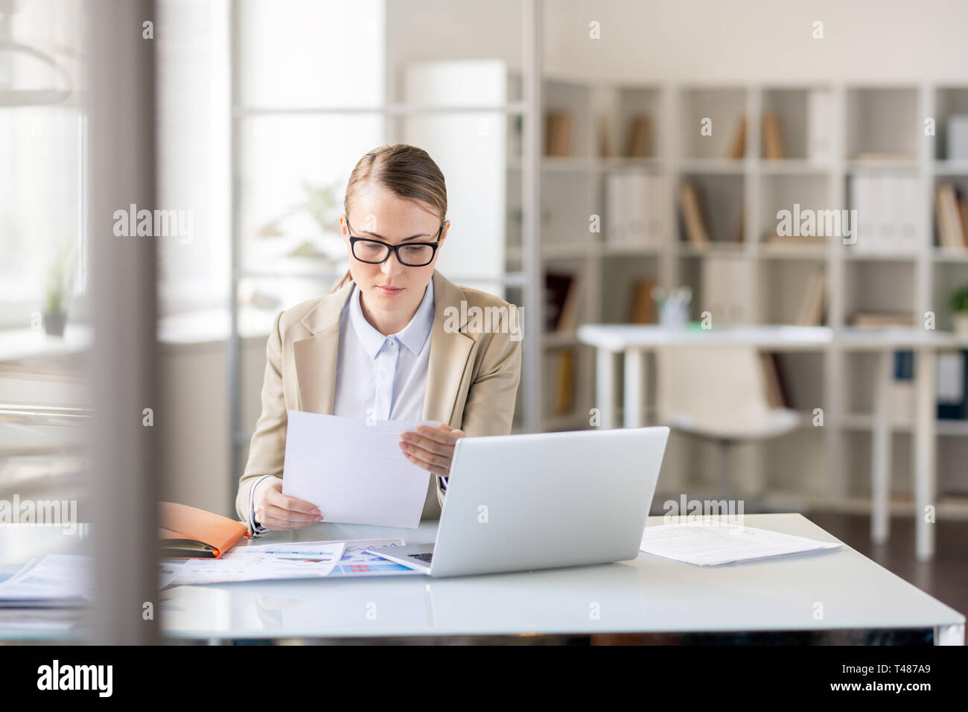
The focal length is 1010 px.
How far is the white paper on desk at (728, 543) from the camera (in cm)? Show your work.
Opposite edges: (642, 536), (840, 547)
Actual span ≈ 31.0 cm
Apparent span = sqrt((840 - 642)^2 + (547 - 536)^2) = 198 px
Depth = focal length * actual span / apparent span = 1010 * 31.0 / 198 = 158.1 cm
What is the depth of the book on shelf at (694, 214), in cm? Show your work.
Opposite edges: (684, 181), (700, 248)
Actual span ≈ 33.7 cm
Apparent span = sqrt((700 - 684)^2 + (248 - 181)^2) = 69 px
Depth = focal length * actual span / apparent span = 1010 * 33.7 / 69 = 493.3 cm
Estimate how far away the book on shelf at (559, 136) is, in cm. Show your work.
Opposite edges: (558, 110), (557, 157)
Actual span ≈ 22.4 cm
Apparent span = sqrt((558 - 557)^2 + (157 - 110)^2) = 47 px
Depth = focal length * actual span / apparent span = 1010 * 22.4 / 47 = 481.4 cm
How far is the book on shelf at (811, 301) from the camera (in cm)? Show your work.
Opposite edges: (821, 270), (808, 326)
Actual span ≈ 27.7 cm
Apparent span = sqrt((821 - 808)^2 + (326 - 270)^2) = 57 px
Depth = focal length * actual span / apparent span = 1010 * 27.7 / 57 = 490.8 cm
